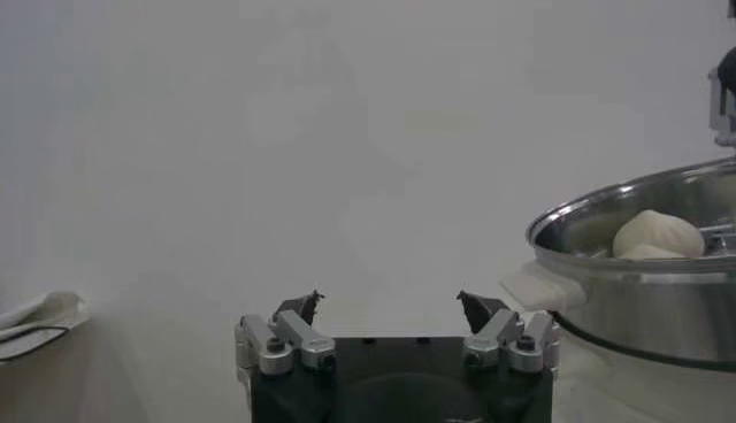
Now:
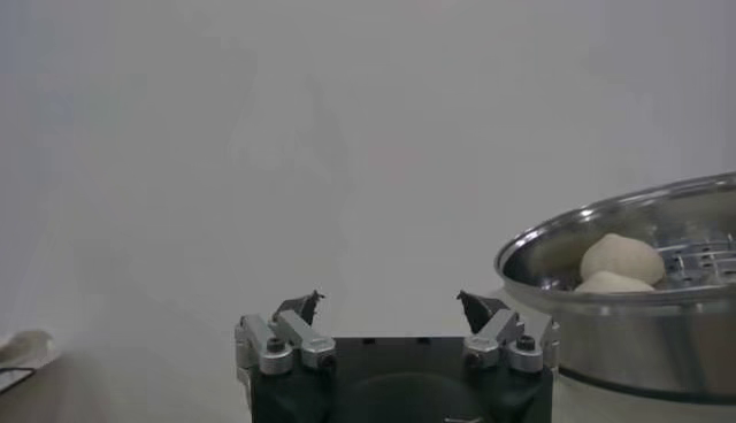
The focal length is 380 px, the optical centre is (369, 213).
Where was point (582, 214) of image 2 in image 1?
[620, 190]
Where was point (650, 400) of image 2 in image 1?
[689, 372]
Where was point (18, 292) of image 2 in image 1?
[53, 254]
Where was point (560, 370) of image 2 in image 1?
[591, 342]
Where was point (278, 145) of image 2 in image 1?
[304, 117]
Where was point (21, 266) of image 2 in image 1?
[55, 229]
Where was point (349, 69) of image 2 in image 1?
[376, 41]
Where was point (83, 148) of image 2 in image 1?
[113, 116]
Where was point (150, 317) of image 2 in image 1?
[174, 284]
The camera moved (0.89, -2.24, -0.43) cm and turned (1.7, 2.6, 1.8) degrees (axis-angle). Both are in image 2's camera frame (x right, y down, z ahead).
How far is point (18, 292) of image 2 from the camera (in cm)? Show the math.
Same point in image 1: (53, 254)
Lens distortion: small
Corrected for the turn = (53, 254) rotated by (-1.7, -2.6, -1.8) degrees = (23, 278)
Parallax in y = 278 − 292 = -14 px
Pixels from centre = 278 − 213 = 65 px
Depth = (focal length × move down − pixels from centre × move ahead) ÷ parallax = (380 × (-2.24) − 65 × (-0.43)) ÷ (-14) = (-851.2 − (-27.95)) ÷ (-14) = -823.25 ÷ (-14) = 58.8 cm
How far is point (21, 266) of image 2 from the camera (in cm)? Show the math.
Same point in image 1: (55, 229)
Lens distortion: small
Corrected for the turn = (55, 229) rotated by (-1.7, -2.6, -1.8) degrees = (25, 252)
Parallax in y = 252 − 266 = -14 px
Pixels from centre = 252 − 213 = 39 px
Depth = (focal length × move down − pixels from centre × move ahead) ÷ parallax = (380 × (-2.24) − 39 × (-0.43)) ÷ (-14) = (-851.2 − (-16.77)) ÷ (-14) = -834.43 ÷ (-14) = 59.6 cm
